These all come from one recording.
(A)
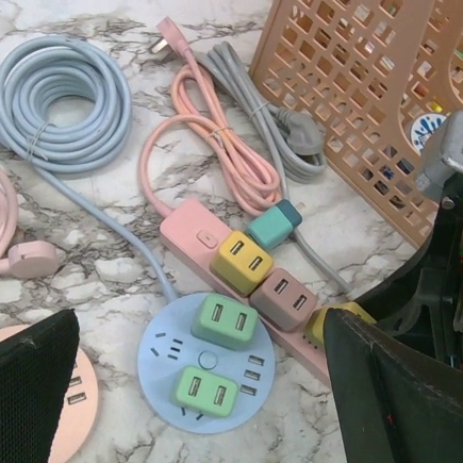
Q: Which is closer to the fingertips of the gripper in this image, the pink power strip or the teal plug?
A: the teal plug
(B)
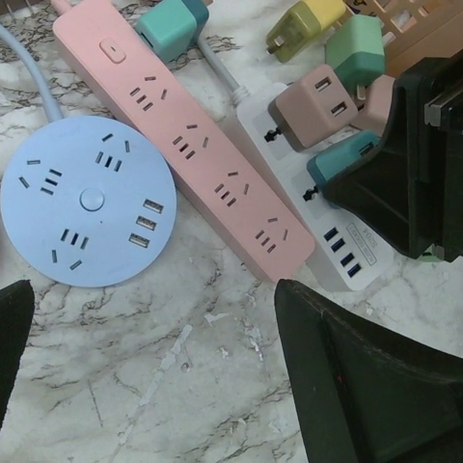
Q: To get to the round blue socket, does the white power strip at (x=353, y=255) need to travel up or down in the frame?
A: up
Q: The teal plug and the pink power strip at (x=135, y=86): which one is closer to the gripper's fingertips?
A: the pink power strip
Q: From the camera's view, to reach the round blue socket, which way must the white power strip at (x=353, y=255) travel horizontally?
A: left
